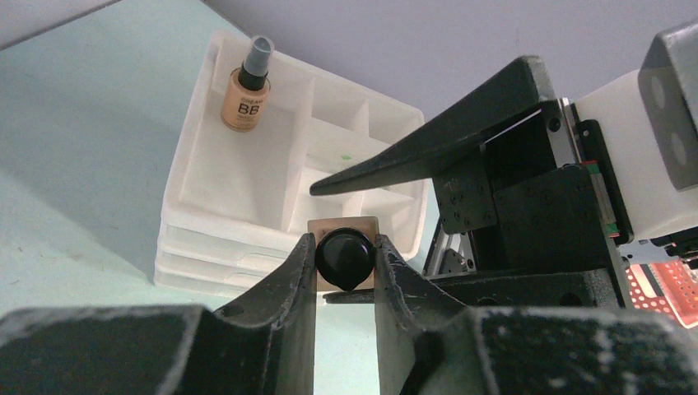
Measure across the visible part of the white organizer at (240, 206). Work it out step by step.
Physical size ≈ 23.0 cm
Opposite edges: (175, 153), (424, 218)
Size in pixels = √((424 − 175)² + (218 − 153)²) = 257 px
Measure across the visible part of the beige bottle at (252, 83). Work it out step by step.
Physical size ≈ 3.4 cm
Opposite edges: (230, 78), (269, 88)
Size in pixels = √((269 − 230)² + (88 − 78)²) = 40 px
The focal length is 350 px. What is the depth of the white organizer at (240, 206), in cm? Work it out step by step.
Distance from the camera = focal length × physical size ÷ size in pixels = 350 × 23.0 ÷ 257 = 31.3 cm
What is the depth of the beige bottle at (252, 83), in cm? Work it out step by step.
Distance from the camera = focal length × physical size ÷ size in pixels = 350 × 3.4 ÷ 40 = 29.8 cm
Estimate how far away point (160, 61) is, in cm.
58.6
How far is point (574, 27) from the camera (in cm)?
56.1
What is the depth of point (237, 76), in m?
0.308
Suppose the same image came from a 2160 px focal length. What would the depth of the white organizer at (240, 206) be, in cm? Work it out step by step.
Distance from the camera = focal length × physical size ÷ size in pixels = 2160 × 23.0 ÷ 257 = 193.3 cm
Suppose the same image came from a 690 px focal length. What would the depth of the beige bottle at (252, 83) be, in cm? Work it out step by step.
Distance from the camera = focal length × physical size ÷ size in pixels = 690 × 3.4 ÷ 40 = 58.6 cm
